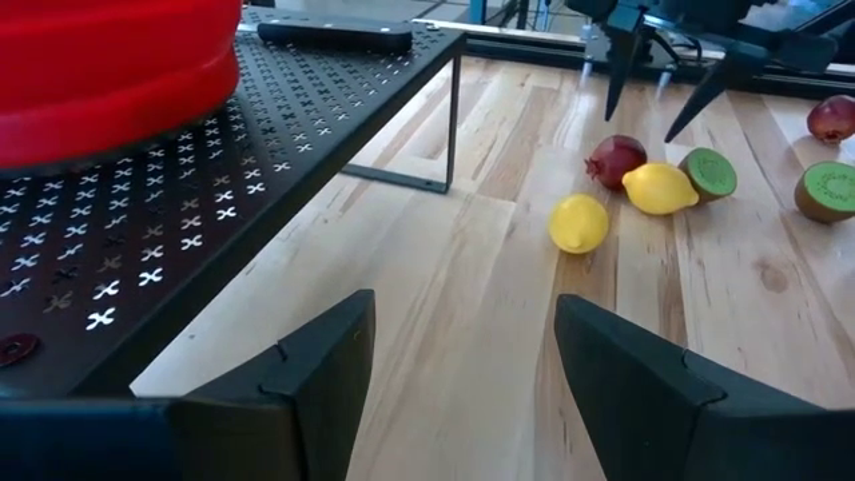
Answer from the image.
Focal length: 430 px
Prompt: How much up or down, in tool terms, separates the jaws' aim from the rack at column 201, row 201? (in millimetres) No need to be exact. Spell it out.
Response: Up: eighteen millimetres

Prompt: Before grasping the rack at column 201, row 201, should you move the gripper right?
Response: No

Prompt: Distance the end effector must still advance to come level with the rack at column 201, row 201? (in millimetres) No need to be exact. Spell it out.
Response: Fifty-one millimetres

